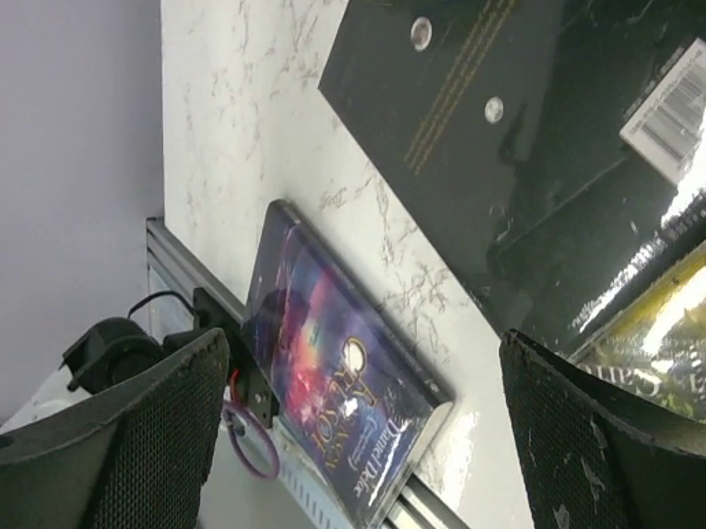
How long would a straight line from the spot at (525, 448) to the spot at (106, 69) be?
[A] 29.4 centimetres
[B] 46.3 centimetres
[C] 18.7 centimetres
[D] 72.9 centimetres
D
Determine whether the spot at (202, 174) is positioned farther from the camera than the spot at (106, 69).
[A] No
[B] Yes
A
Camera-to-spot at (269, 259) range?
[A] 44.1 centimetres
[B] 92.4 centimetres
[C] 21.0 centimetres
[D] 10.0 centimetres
A
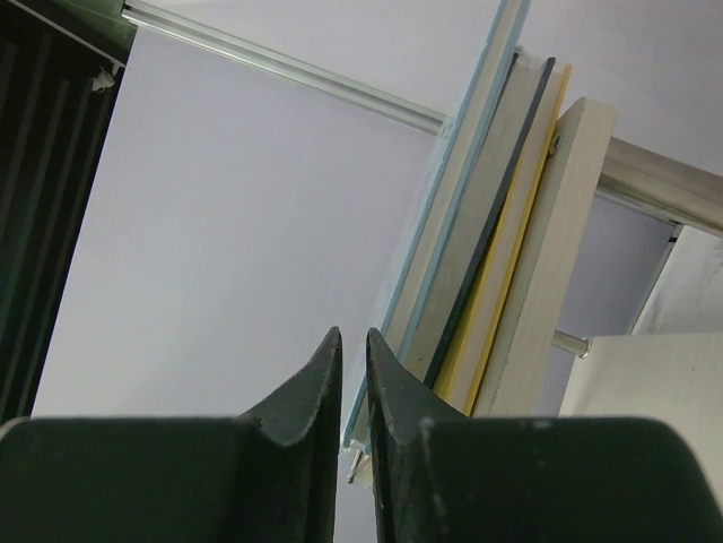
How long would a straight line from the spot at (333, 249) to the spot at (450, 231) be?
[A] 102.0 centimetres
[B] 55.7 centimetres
B
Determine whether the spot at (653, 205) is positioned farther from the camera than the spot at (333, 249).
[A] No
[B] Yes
A
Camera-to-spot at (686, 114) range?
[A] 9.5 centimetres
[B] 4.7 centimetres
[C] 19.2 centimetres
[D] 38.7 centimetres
D
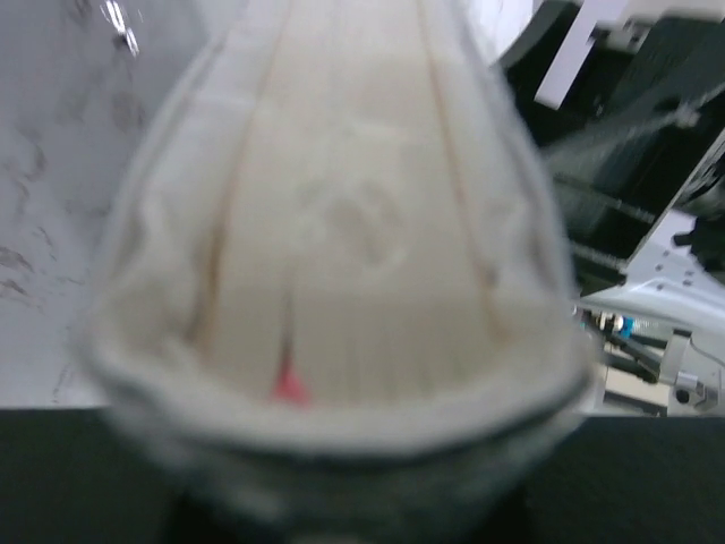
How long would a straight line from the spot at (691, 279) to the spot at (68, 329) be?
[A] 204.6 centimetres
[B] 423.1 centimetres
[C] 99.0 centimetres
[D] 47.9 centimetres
D
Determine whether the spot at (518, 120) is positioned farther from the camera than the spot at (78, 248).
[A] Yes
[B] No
A
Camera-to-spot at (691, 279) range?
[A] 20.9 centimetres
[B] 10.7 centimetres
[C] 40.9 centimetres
C
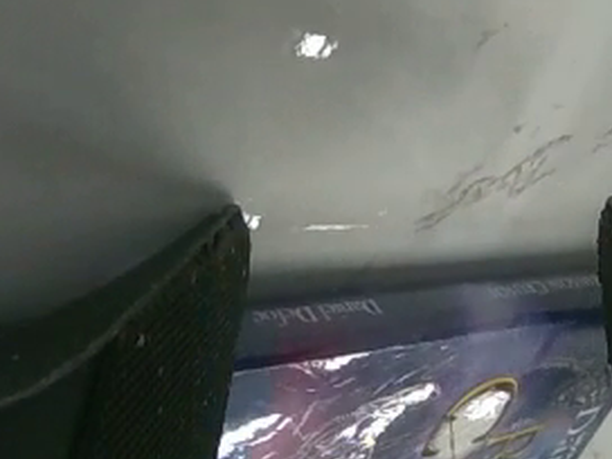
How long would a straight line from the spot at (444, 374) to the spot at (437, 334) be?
1.1 centimetres
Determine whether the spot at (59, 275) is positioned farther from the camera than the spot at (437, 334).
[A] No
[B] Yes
A
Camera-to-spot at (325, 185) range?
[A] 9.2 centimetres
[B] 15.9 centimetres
B
